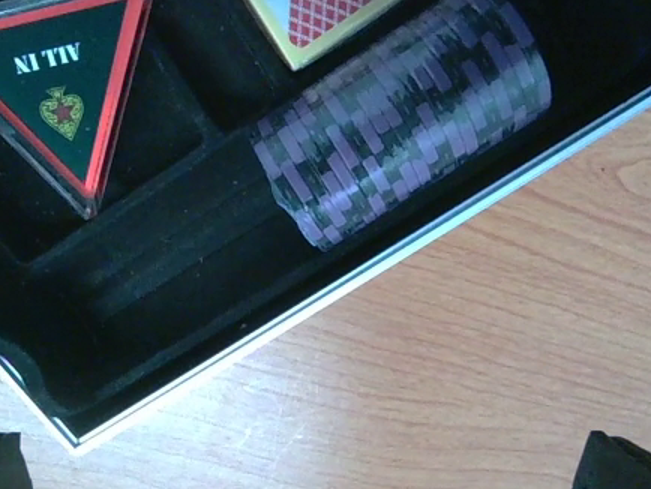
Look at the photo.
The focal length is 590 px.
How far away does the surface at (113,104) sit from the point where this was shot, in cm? 15.9 cm
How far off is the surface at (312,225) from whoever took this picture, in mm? 150 mm
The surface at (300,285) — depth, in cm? 16.9 cm
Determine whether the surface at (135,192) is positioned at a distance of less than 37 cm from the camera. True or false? True
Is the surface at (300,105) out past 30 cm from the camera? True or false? False
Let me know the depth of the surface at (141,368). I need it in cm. 17.6 cm
